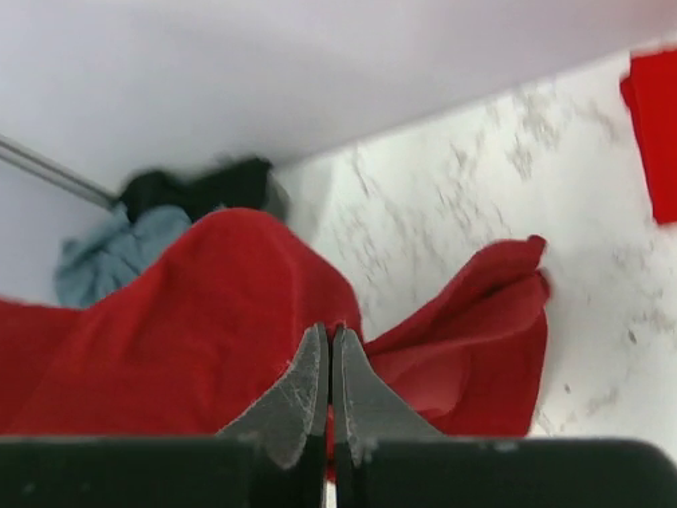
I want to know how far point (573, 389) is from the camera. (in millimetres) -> About 520 mm.
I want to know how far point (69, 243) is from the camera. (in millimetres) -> About 965 mm.
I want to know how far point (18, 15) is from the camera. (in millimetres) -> About 643 mm.
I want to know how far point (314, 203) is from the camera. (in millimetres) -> About 831 mm.
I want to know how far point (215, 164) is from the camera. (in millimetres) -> About 916 mm.
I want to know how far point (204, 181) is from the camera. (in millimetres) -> About 871 mm.
